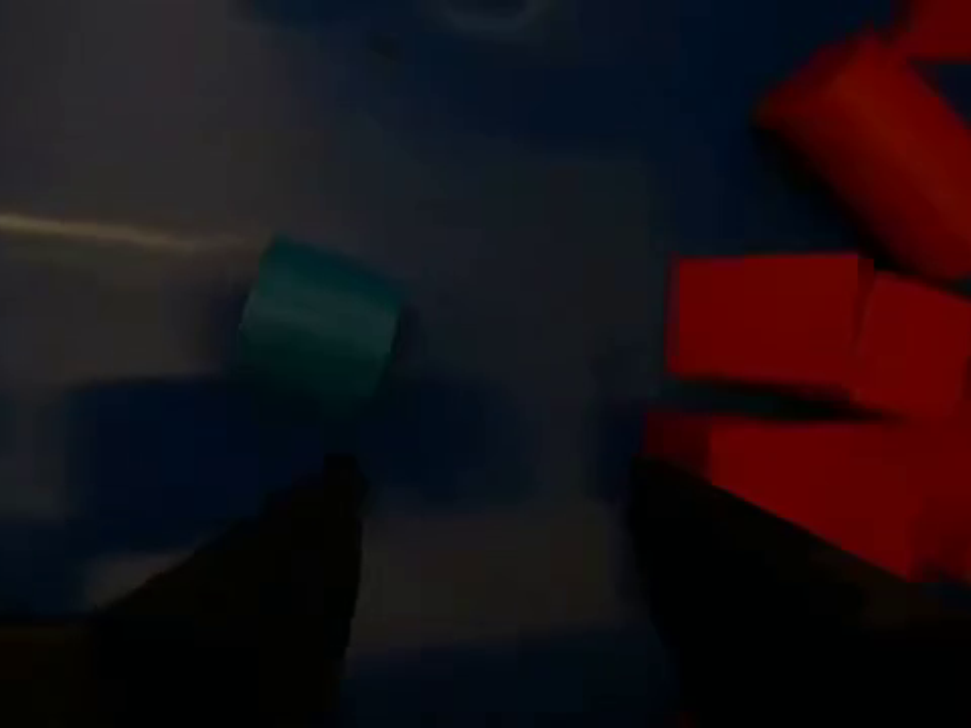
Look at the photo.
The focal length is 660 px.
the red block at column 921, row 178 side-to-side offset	Right 0.104 meters.
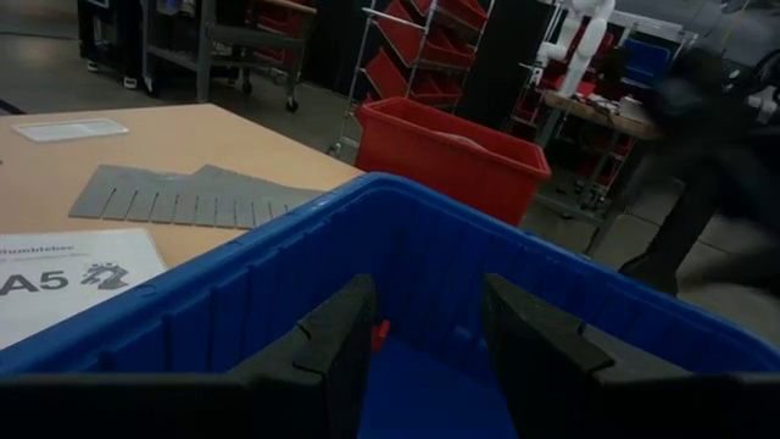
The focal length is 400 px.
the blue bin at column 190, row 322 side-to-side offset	Left 0.124 meters.
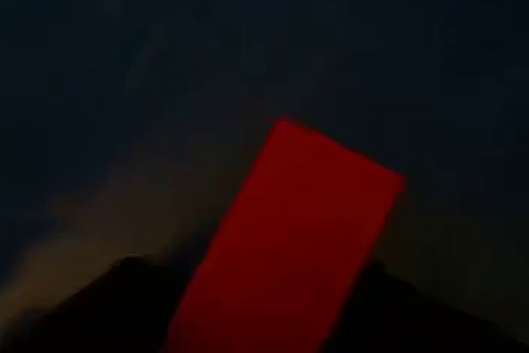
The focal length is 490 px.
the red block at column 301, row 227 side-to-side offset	Right 0.011 meters.
